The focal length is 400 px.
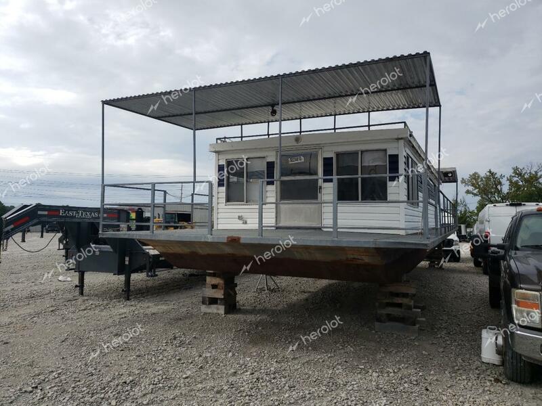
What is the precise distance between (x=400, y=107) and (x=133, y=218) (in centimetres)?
893

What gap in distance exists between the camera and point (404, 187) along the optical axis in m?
7.80

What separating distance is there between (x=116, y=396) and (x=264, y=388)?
159 cm

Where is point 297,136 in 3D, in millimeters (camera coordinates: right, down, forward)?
(563, -1405, 8336)

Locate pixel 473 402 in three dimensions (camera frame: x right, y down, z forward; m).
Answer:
(2.06, 2.03, 4.03)

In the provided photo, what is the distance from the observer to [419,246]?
489 centimetres

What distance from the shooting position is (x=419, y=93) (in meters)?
8.68

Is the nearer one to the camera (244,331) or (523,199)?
(244,331)

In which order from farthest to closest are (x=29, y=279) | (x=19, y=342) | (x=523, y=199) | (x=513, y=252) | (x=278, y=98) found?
(x=523, y=199) > (x=29, y=279) > (x=278, y=98) > (x=19, y=342) > (x=513, y=252)

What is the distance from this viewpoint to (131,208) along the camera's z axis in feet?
40.2

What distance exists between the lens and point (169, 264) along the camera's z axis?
33.4 ft

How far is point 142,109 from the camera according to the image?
886cm

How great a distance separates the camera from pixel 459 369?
4.86 m

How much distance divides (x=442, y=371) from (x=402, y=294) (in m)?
1.49

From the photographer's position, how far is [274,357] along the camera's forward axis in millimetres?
5371

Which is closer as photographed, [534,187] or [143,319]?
[143,319]

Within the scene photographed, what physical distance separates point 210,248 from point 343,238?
222 centimetres

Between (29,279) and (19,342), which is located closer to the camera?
(19,342)

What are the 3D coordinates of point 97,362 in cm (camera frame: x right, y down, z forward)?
(-228, 210, 522)

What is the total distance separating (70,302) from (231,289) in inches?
152

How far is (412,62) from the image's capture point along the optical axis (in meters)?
6.55

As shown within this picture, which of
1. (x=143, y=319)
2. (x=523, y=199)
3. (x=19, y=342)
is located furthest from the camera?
(x=523, y=199)

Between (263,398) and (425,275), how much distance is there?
32.2 ft
